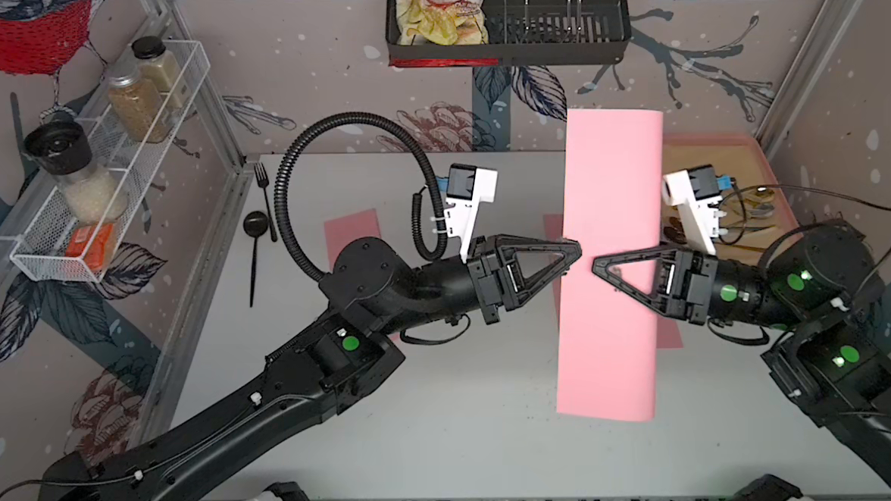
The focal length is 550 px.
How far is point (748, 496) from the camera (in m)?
0.675
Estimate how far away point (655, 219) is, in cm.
52.8
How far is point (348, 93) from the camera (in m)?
1.171
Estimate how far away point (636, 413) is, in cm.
53.9
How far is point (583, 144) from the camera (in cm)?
53.5
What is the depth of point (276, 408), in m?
0.469
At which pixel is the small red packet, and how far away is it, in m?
(99, 239), 0.680 m
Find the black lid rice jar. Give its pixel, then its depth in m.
(64, 150), 0.648 m
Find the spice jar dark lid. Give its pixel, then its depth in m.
(159, 65), 0.816 m
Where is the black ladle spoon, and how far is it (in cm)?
(256, 223), 110.2 cm
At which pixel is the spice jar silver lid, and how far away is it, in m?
(135, 101), 0.762 m
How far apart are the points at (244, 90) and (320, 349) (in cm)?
79.9
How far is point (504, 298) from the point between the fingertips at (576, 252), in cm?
8.4
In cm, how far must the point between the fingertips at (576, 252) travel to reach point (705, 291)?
11.9
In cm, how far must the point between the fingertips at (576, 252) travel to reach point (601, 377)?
12.7
